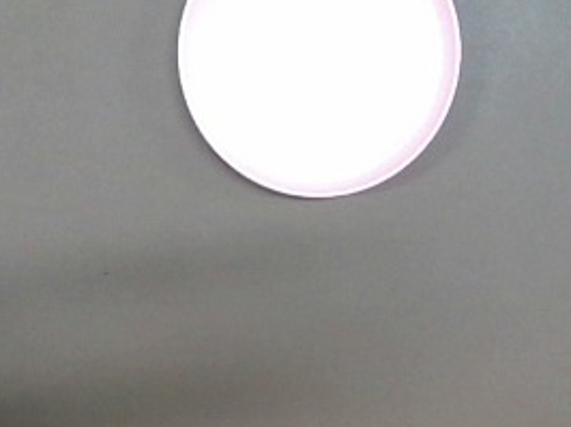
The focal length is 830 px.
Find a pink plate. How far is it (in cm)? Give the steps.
Location: (320, 31)
Edge pixels: (179, 51), (460, 51)
Span in the image = 460 − 179 = 281 px
Physical span ≈ 19.7 cm
Depth = focal length × physical span / span in the image = 830 × 19.7 / 281 = 58.2 cm
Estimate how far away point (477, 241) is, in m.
0.625
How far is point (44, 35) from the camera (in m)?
0.598
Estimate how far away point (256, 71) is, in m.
0.592
